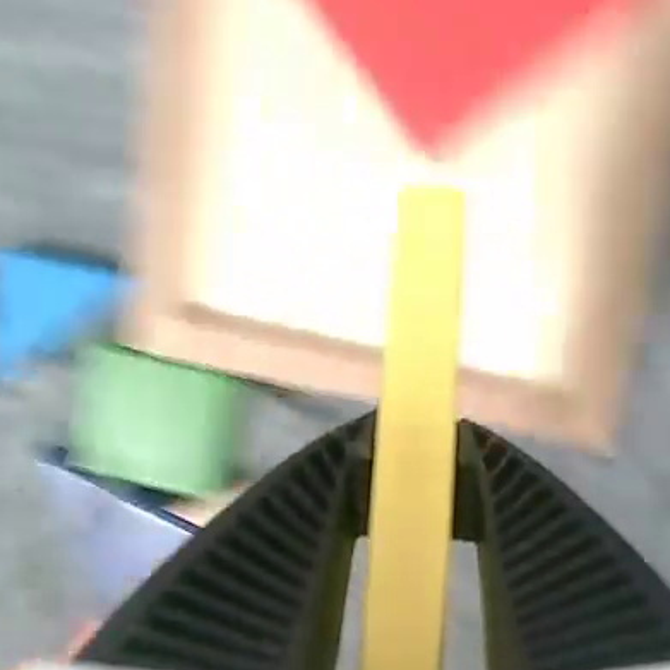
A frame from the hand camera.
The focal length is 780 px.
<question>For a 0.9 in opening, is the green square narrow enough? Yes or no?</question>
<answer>No.</answer>
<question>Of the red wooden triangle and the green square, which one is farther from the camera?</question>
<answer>The green square.</answer>
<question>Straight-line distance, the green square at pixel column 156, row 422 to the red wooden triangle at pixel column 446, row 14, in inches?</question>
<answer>5.1 in.</answer>
